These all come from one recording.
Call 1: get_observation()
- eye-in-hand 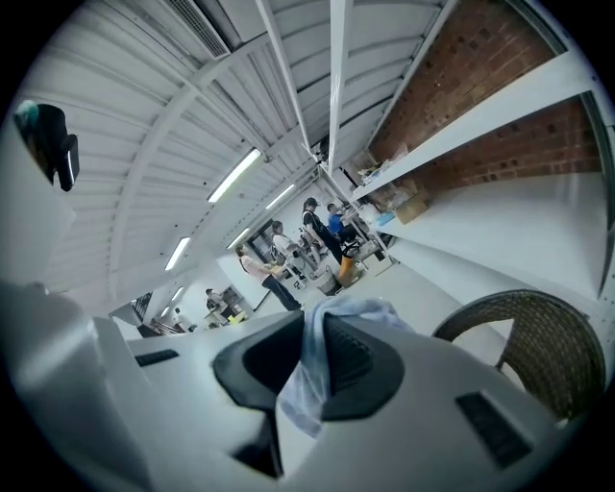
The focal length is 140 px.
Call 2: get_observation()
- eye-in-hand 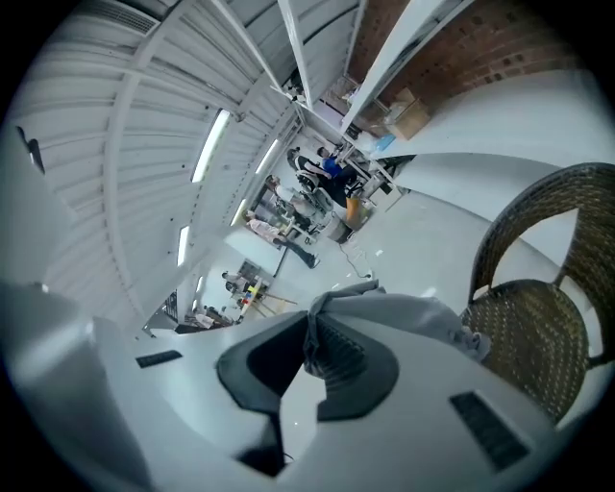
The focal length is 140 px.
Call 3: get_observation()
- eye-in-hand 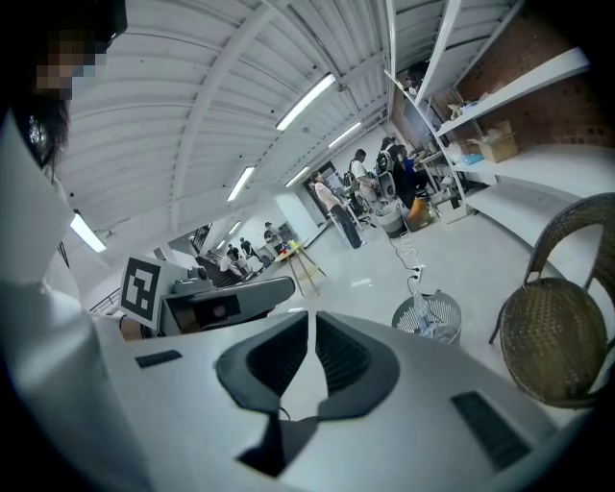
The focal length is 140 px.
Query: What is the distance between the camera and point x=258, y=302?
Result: about 0.14 m
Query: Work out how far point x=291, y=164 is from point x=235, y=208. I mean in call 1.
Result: about 2.09 m
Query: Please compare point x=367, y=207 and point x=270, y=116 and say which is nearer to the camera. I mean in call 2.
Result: point x=367, y=207
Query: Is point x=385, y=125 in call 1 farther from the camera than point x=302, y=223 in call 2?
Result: no
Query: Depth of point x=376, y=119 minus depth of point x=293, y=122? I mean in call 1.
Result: about -1.42 m
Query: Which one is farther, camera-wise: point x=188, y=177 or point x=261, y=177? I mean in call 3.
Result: point x=261, y=177
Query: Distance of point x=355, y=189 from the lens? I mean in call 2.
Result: about 3.03 m
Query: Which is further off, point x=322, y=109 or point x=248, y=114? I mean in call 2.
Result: point x=248, y=114
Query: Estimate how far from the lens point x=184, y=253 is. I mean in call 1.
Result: about 2.97 m
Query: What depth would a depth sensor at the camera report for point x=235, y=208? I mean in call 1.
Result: about 3.85 m
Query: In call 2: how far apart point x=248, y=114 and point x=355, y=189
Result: about 2.85 m
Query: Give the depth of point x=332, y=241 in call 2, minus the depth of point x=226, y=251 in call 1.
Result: -2.38 m
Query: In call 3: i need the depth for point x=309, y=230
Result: about 5.52 m
